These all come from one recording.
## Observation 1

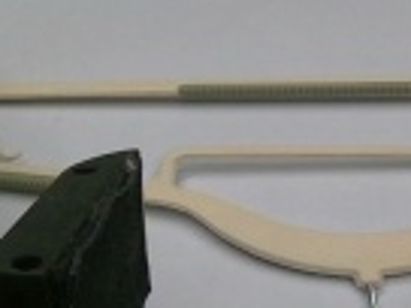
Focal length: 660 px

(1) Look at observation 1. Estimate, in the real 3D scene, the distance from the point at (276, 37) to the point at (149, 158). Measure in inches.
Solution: 5.1 in
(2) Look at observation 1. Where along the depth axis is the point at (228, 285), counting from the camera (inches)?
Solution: 9.0 in
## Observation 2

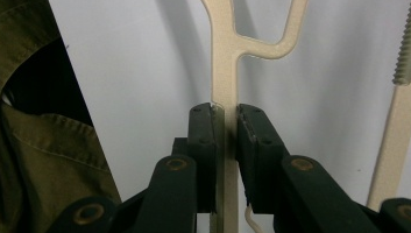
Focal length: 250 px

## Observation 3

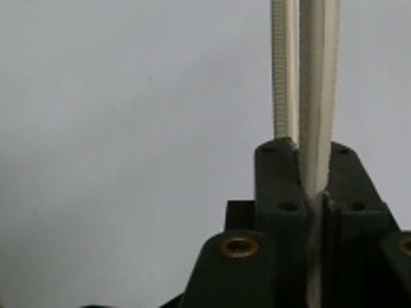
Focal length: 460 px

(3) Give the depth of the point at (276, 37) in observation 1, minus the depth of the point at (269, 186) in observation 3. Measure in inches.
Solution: 11.4 in
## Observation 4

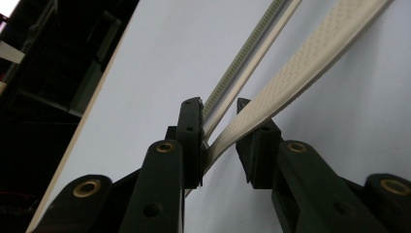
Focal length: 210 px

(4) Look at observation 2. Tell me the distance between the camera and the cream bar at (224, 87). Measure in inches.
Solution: 3.3 in
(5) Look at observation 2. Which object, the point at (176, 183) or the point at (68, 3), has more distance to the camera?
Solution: the point at (68, 3)
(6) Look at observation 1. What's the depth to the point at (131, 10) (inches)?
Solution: 16.6 in
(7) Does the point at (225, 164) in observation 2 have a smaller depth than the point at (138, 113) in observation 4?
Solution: yes
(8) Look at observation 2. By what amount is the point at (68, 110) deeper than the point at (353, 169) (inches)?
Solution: 2.7 in
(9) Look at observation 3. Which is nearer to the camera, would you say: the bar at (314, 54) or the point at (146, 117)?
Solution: the bar at (314, 54)
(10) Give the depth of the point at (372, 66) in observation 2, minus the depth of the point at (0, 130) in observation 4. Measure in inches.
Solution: -44.3 in
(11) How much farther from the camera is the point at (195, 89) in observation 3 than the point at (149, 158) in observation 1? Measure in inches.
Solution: 1.8 in
